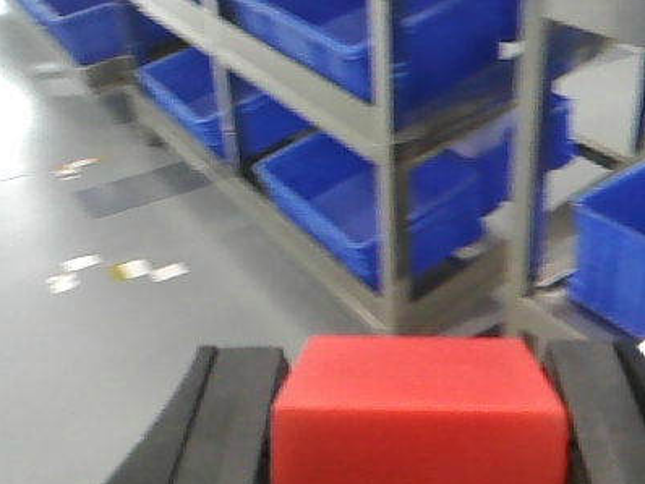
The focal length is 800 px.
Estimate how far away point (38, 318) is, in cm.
186.5
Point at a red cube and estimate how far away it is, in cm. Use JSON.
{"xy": [420, 445], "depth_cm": 9.0}
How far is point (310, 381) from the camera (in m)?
0.095
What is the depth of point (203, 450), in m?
0.089
